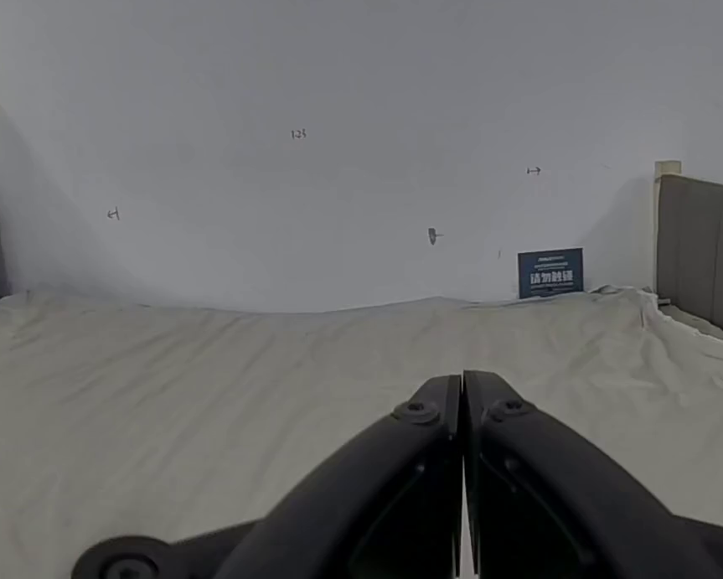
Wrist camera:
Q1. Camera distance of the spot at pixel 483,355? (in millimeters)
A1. 861

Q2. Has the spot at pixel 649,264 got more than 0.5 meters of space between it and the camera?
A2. Yes

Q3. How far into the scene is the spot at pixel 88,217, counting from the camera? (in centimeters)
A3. 130.5

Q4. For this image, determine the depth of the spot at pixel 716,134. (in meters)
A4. 0.954

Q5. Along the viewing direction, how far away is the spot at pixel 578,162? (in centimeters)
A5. 104.2

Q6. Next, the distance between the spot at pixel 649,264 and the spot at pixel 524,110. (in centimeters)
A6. 53.1

